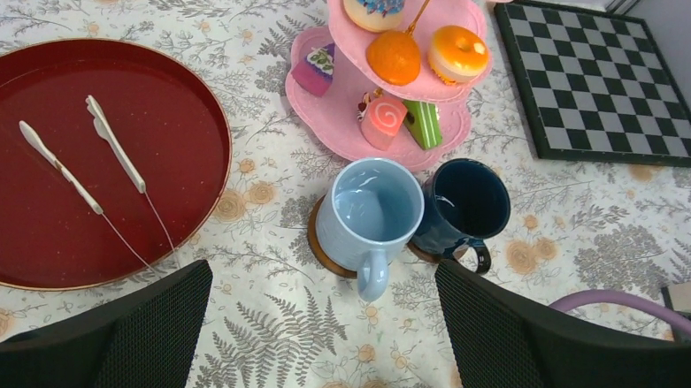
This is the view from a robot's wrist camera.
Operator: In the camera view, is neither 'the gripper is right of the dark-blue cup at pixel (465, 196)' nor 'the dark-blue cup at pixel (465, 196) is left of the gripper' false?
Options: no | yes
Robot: no
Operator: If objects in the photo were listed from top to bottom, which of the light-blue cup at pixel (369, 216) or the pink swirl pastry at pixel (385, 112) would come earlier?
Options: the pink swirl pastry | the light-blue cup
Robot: the pink swirl pastry
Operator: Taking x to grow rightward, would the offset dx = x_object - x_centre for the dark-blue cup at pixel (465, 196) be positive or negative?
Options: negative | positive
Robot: positive
